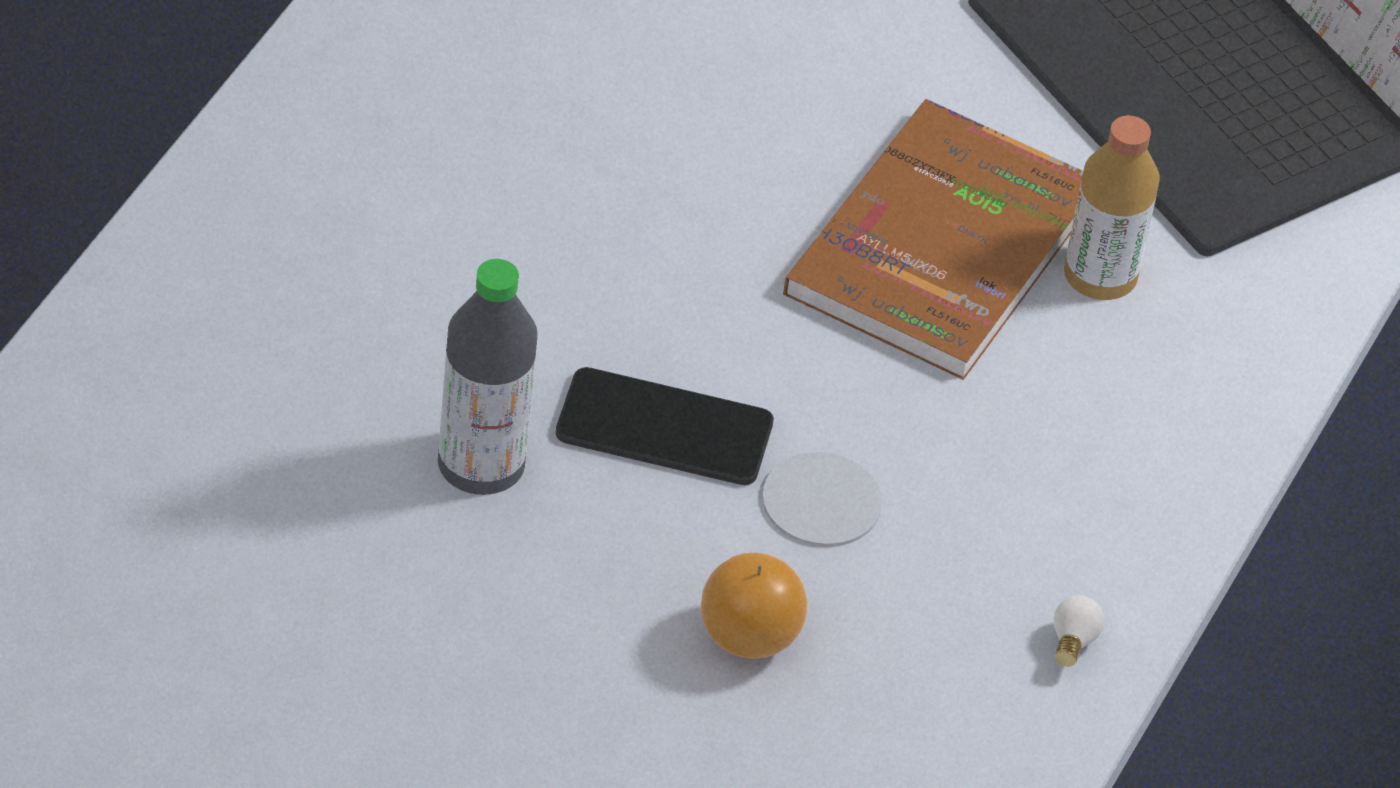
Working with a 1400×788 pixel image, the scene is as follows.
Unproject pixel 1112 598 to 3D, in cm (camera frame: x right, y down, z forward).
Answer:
(30.1, 14.9, 398.6)

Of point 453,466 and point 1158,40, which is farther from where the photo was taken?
point 1158,40

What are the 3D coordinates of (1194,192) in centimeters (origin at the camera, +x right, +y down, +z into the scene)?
(38.5, -15.7, 424.9)

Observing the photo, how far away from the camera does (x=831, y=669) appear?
154.29 inches

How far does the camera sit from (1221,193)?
4251 millimetres

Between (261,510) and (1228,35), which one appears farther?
(1228,35)

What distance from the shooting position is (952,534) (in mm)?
4013

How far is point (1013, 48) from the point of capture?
4345mm

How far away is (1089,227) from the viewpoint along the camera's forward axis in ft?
13.56

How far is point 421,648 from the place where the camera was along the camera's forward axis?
3.90 metres

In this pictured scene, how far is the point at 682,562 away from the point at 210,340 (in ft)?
1.32

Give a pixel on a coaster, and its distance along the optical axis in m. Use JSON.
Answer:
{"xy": [822, 499], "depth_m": 4.019}

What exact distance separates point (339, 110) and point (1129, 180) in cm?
62.4

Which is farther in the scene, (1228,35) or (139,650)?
(1228,35)

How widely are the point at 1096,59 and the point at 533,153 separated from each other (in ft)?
1.52

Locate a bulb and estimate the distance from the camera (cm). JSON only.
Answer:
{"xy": [1076, 627], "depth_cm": 392.6}

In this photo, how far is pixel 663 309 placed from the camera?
4.14 metres

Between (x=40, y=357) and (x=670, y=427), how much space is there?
1.544 feet

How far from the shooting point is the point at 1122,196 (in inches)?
161.33
